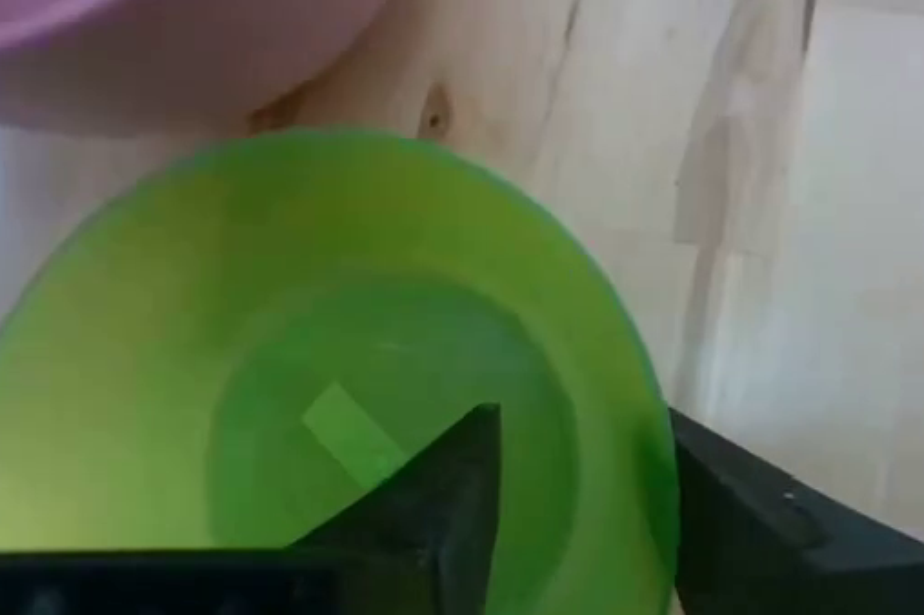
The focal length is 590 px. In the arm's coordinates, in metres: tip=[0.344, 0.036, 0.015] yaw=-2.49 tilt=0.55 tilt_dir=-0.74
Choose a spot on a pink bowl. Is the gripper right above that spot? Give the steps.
Pink bowl: pixel (84, 62)
Where the gripper would land: (575, 429)
Gap right in the image ≈ -0.066 m
Gap up in the image ≈ 0.049 m
Image right, in the arm's axes = (cos(yaw), sin(yaw)) = (cos(-2.49), sin(-2.49)) = (-0.795, -0.606)
Image up, in the arm's axes = (-sin(yaw), cos(yaw)) = (0.606, -0.795)
Move = gap right · image right + gap up · image up = -0.066 · (-0.795, -0.606) + 0.049 · (0.606, -0.795) = (0.082, 0.001) m
Target = tip + move = (0.344, 0.036) + (0.082, 0.001) = (0.426, 0.037) m
Distance to move = √(0.082² + 0.001²) = 0.082 m
Lined up (within 0.02 m)? 0.082 ≥ 0.02, so no
